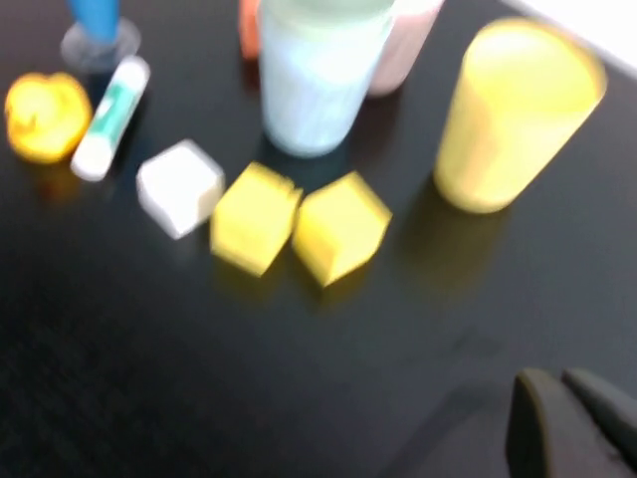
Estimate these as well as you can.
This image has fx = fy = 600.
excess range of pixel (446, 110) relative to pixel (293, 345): 12.4 cm
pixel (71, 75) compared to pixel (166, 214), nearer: pixel (166, 214)
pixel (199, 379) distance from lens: 31.5 cm
